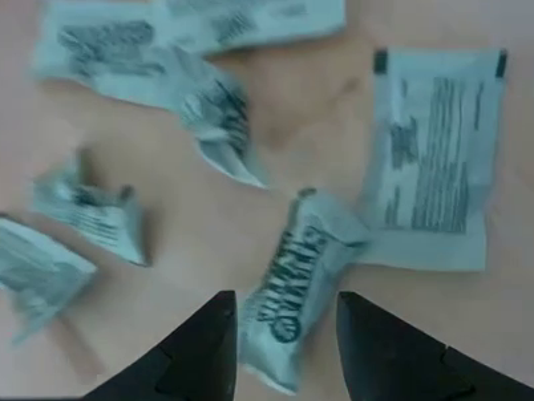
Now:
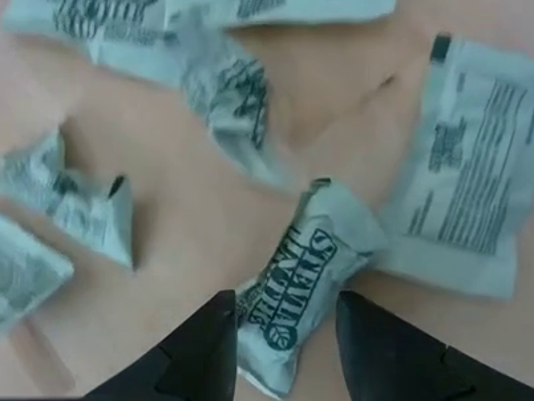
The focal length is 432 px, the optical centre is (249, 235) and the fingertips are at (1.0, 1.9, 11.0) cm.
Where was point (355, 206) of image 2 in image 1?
[338, 208]
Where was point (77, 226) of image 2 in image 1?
[96, 233]
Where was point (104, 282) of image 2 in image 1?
[122, 279]
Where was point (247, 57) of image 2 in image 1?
[224, 78]
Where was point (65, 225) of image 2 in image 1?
[87, 233]
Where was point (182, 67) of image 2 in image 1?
[173, 92]
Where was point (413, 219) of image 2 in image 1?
[387, 212]
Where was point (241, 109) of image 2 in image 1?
[222, 122]
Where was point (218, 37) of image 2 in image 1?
[198, 64]
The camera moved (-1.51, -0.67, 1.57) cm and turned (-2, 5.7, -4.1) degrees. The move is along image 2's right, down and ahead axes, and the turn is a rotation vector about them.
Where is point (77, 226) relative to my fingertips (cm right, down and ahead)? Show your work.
In image 1: (96, 233)
Lens distortion: small
Without the rotation = (96, 233) rotated by (2, -5.7, 4.1) degrees = (47, 205)
Disparity in x = 47 − 77 = -30 px
Pixels from centre = 47 − 249 = -202 px
Depth = (focal length × move right − pixels from centre × move ahead) / disparity = (432 × (-1.51) − (-202) × 1.57) / (-30) = (-652.32 − (-317.14)) / (-30) = -335.18 / (-30) = 11.2 cm
Right of the camera = (x − centre x) × depth / focal length = (77 − 249) × 11.2 / 432 = -4.5 cm
Down from the camera = (y − centre y) × depth / focal length = (226 − 235) × 11.2 / 432 = -0.2 cm
Offset = (right, down, depth) − fingertips = (-4.5, -0.2, 11.2) − (1.0, 1.9, 11.0) = (-5.5, -2.1, 0.2) cm
Between the fingers? no
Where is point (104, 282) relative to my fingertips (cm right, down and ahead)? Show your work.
In image 1: (122, 279)
Lens distortion: small
Without the rotation = (122, 279) rotated by (2, -5.7, 4.1) degrees = (72, 254)
Disparity in x = 72 − 104 = -32 px
Pixels from centre = 72 − 249 = -177 px
Depth = (focal length × move right − pixels from centre × move ahead) / disparity = (432 × (-1.51) − (-177) × 1.57) / (-32) = (-652.32 − (-277.89)) / (-32) = -374.43 / (-32) = 11.7 cm
Right of the camera = (x − centre x) × depth / focal length = (104 − 249) × 11.7 / 432 = -3.9 cm
Down from the camera = (y − centre y) × depth / focal length = (282 − 235) × 11.7 / 432 = 1.3 cm
Offset = (right, down, depth) − fingertips = (-3.9, 1.3, 11.7) − (1.0, 1.9, 11.0) = (-4.9, -0.6, 0.7) cm
Between the fingers? maybe
